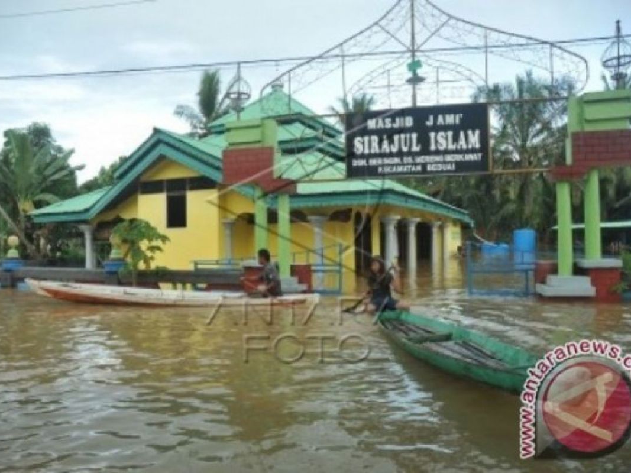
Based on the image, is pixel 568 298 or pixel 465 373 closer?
pixel 465 373

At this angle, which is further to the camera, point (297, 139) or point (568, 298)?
point (297, 139)

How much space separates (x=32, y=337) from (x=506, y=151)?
1147 inches

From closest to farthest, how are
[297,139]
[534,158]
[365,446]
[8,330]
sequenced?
[365,446] → [8,330] → [297,139] → [534,158]

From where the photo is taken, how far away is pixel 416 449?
5.27m

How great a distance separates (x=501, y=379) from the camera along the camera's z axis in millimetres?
5922

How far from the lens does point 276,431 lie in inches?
226

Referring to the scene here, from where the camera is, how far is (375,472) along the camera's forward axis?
189 inches

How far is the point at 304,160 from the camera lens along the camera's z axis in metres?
20.8

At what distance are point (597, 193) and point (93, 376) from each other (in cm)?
1172

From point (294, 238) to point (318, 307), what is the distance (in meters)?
6.29

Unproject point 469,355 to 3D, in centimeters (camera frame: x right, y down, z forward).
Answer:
(183, 141, 745)

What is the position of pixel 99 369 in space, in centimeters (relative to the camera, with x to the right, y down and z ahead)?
(-291, 179, 835)

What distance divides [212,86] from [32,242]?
14.8 m

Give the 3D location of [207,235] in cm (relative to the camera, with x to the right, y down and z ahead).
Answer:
(-345, -3, 1992)

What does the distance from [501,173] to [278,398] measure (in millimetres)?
9959

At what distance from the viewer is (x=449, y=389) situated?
705cm

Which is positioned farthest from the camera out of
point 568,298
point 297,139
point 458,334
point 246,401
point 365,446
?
point 297,139

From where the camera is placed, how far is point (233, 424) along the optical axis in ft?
19.5

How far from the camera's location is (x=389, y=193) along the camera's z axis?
18614mm

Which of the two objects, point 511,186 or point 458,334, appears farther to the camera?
point 511,186

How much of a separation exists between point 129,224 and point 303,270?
4838 millimetres

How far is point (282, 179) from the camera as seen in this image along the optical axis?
1567cm
